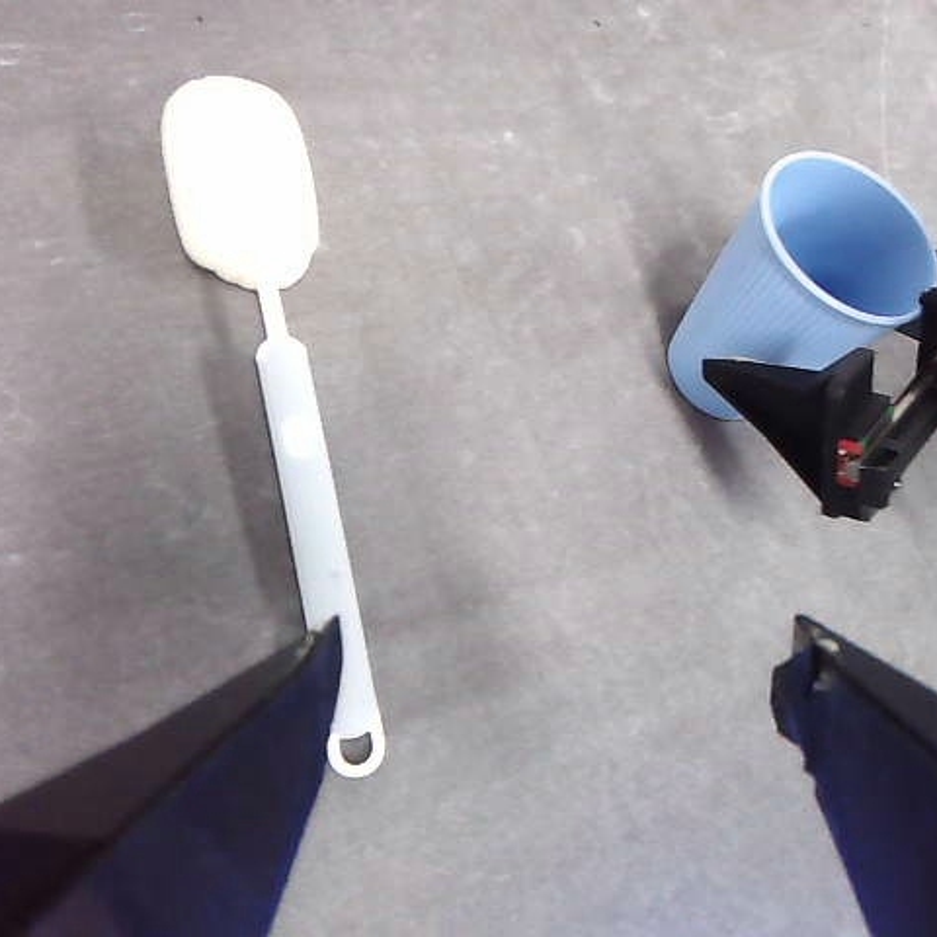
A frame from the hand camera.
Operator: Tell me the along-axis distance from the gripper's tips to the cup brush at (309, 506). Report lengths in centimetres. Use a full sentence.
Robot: Looking down the gripper's axis, the fingertips are behind the cup brush at (309, 506) by 18.8 centimetres.
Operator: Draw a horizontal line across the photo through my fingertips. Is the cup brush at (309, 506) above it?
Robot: Yes.
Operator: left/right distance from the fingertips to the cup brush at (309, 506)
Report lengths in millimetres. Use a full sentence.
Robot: In the left-right direction, the cup brush at (309, 506) is displaced from the claw by 94 millimetres to the left.
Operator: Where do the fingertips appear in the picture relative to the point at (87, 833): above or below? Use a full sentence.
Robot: The fingertips appear above the point at (87, 833) in the picture.
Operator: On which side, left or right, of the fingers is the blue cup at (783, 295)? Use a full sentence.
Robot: To line up with the blue cup at (783, 295), the gripper must shift right.
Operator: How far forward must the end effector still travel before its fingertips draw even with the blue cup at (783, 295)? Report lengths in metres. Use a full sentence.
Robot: Depth-wise, along the approach, the blue cup at (783, 295) lies in front of the fingers by 0.238 metres.
